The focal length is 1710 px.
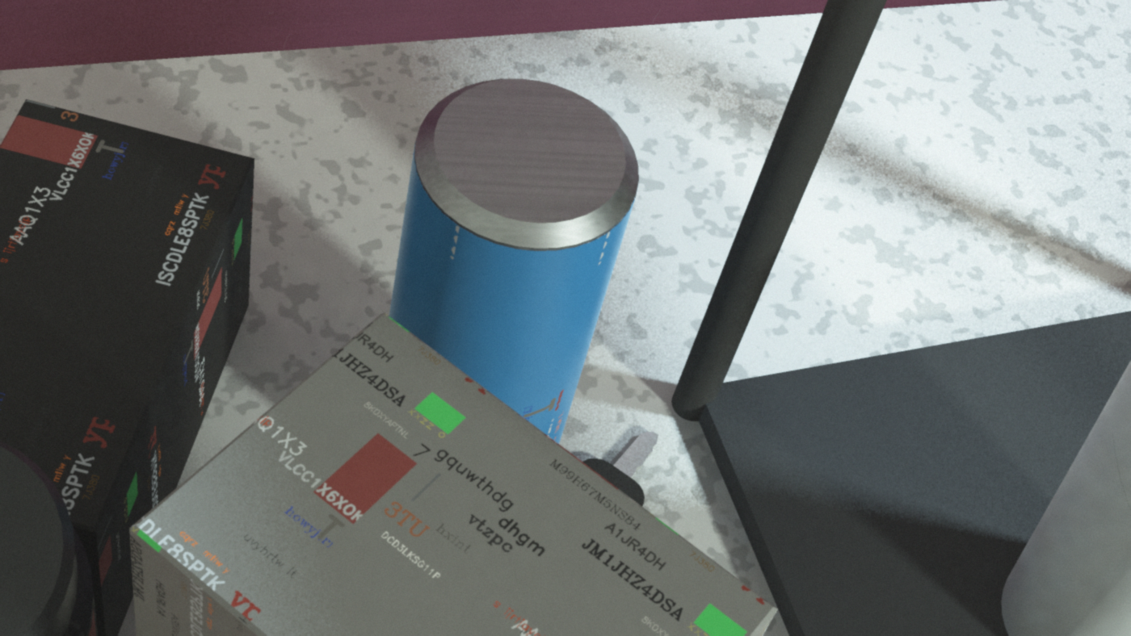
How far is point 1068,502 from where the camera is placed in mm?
441

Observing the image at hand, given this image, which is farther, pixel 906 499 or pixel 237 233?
pixel 906 499

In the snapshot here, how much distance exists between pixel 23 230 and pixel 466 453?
0.606ft

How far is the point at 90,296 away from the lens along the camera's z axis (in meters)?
0.429

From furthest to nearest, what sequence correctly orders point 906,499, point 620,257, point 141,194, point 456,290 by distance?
point 620,257, point 906,499, point 141,194, point 456,290

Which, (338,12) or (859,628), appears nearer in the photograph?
(859,628)

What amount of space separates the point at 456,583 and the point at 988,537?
0.258 metres

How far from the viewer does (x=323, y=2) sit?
71.6cm

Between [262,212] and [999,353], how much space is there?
24.0 cm

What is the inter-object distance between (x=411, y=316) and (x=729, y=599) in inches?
5.88

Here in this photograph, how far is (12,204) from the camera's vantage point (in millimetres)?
442

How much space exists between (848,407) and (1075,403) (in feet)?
0.251

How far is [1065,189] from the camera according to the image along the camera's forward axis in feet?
2.009

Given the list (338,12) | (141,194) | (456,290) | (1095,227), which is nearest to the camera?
(456,290)

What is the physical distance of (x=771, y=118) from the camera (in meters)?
0.608

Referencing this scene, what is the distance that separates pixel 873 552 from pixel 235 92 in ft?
0.847

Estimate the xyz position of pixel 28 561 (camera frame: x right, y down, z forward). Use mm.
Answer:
(-100, 45, 318)

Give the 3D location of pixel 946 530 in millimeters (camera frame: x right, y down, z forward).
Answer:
(112, 63, 503)

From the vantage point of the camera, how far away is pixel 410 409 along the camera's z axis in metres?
0.310

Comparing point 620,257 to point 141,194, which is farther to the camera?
point 620,257

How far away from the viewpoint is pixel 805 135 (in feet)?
1.383

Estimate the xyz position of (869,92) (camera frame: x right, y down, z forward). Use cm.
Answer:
(11.1, -8.3, 62.5)

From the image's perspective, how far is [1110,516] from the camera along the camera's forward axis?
420mm
